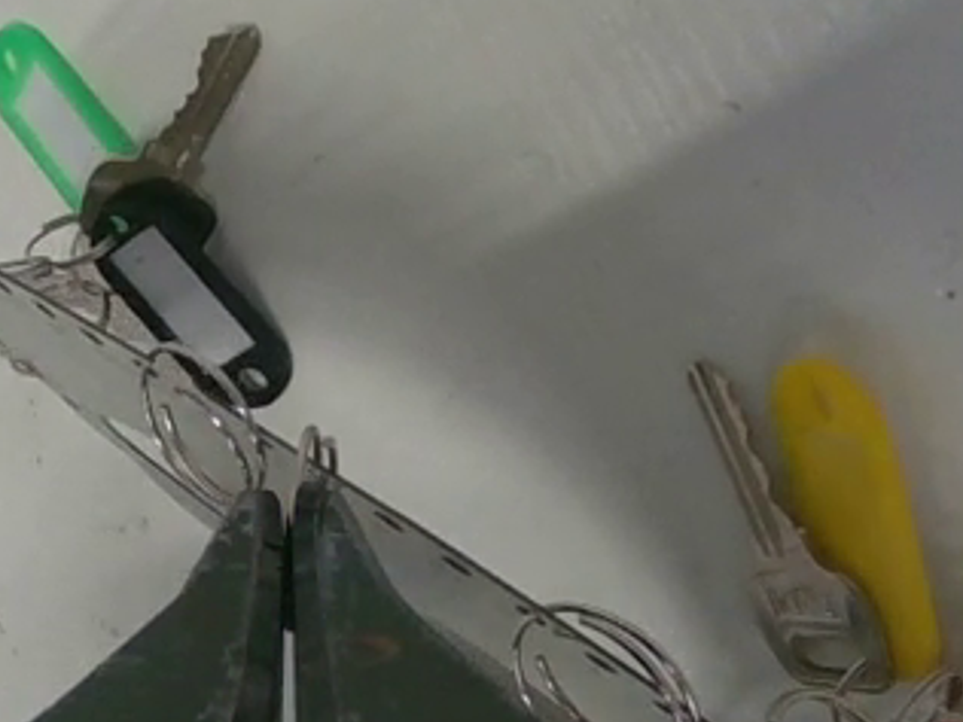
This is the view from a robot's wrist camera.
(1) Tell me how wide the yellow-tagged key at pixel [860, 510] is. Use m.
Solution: about 0.015 meters
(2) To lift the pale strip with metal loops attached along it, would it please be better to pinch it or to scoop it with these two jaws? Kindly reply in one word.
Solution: Pinch
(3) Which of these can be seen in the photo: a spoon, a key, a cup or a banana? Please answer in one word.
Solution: Key
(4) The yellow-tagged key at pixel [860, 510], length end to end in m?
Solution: about 0.049 meters
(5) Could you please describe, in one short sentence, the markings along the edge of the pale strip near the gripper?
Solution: It has short dark dashes spaced along its edge.
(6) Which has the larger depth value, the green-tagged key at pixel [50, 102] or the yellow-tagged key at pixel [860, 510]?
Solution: the green-tagged key
